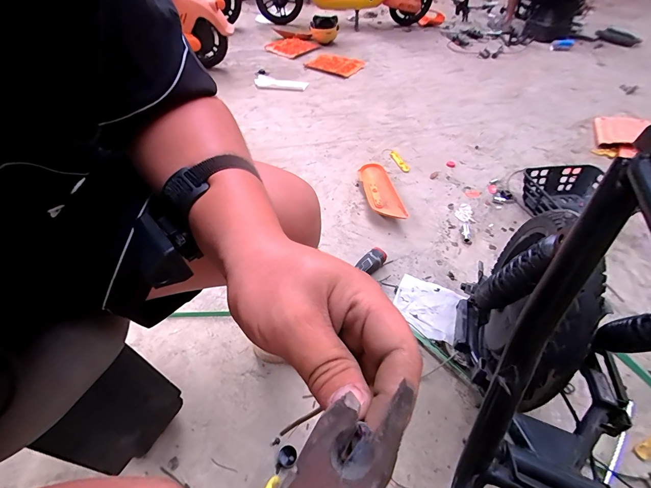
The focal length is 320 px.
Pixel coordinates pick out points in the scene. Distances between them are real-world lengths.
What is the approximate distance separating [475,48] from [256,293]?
2884 mm

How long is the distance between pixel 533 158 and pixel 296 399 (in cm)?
157.5

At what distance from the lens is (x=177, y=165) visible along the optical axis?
0.861ft

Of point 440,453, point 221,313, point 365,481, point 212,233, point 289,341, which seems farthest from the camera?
point 221,313

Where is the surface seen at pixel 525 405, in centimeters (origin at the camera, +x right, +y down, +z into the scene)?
(32.6, 26.3, 51.8)

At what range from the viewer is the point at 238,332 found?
83.4 cm

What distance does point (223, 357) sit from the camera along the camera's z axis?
0.791 meters

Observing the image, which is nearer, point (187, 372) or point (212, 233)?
point (212, 233)

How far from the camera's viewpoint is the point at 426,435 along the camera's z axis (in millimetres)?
696

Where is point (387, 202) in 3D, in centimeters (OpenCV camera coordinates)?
(23.4, -15.7, 120.0)

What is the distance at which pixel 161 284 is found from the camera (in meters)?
0.243

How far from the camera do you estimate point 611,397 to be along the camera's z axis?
481mm

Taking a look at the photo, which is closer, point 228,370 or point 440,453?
point 440,453

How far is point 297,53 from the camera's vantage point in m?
2.256

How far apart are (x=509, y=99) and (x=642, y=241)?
114.0 cm

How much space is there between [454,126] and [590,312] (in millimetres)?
1561

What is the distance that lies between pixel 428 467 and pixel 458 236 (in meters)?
0.727

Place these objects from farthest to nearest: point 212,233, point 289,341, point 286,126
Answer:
1. point 286,126
2. point 212,233
3. point 289,341

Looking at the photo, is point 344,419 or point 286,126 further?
point 286,126

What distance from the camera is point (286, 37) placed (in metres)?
2.495

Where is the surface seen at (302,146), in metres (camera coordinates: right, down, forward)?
(-0.108, -0.456, 1.482)

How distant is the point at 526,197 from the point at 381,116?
0.806 metres

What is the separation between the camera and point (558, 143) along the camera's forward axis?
5.607 feet
